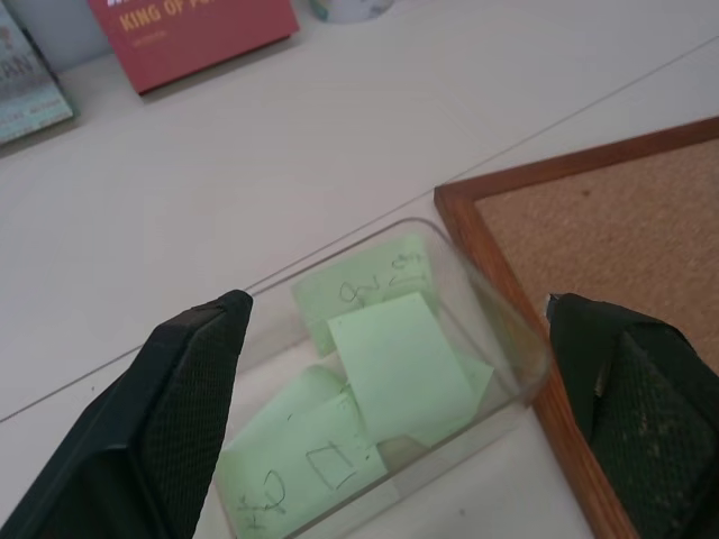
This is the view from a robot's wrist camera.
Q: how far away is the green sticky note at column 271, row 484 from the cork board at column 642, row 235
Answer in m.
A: Going straight from the cork board at column 642, row 235 to the green sticky note at column 271, row 484 covers 0.235 m.
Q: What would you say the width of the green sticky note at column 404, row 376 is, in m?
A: Width-wise, the green sticky note at column 404, row 376 comes in at 0.047 m.
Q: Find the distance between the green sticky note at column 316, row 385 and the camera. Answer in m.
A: The camera sees the green sticky note at column 316, row 385 at a depth of 0.207 m.
